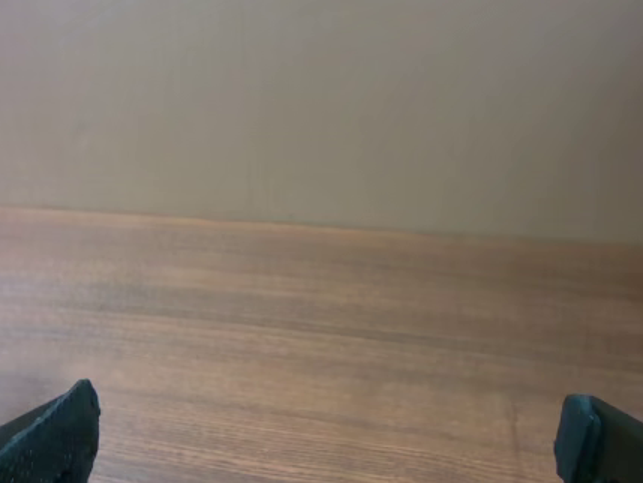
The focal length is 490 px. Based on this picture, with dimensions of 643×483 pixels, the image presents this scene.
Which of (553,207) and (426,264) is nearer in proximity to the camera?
(426,264)

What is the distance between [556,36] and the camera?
1.683 feet

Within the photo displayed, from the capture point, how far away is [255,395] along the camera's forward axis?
36.4cm

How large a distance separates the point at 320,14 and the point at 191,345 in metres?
0.383

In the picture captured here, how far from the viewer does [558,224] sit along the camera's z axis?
597mm

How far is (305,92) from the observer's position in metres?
0.583

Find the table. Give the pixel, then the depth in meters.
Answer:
[340, 345], 0.416 meters

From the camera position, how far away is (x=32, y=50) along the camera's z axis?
0.621 m

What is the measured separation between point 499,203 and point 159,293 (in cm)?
41.1

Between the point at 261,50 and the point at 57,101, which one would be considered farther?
the point at 57,101

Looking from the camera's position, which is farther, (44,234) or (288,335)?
(44,234)

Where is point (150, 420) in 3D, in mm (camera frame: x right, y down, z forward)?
(-119, 125, 343)

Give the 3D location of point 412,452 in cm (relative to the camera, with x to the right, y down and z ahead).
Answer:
(6.0, 13.7, 31.4)

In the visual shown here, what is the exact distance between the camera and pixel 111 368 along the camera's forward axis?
39.5 centimetres

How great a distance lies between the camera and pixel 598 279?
1.671 feet

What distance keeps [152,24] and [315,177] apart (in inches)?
10.51

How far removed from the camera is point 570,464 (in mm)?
94

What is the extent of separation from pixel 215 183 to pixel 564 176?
0.441m
